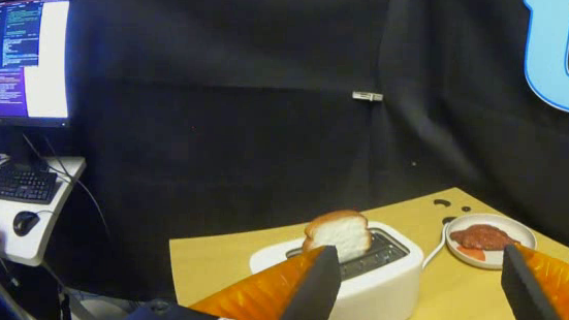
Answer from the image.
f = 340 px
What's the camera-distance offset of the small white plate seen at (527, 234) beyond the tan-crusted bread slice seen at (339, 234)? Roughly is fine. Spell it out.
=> One hundred seventy-nine millimetres
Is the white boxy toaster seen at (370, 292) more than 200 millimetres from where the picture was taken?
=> Yes
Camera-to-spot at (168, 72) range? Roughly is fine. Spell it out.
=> Eight hundred forty-five millimetres
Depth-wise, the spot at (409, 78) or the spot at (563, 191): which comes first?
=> The spot at (563, 191)
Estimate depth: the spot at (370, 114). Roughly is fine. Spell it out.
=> One thousand seventy-eight millimetres
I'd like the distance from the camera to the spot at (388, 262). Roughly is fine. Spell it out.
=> Three hundred seventy-three millimetres
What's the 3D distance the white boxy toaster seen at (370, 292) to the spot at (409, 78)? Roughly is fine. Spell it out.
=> Eight hundred twenty-five millimetres
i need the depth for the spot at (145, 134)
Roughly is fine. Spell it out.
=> Eight hundred eighty-five millimetres
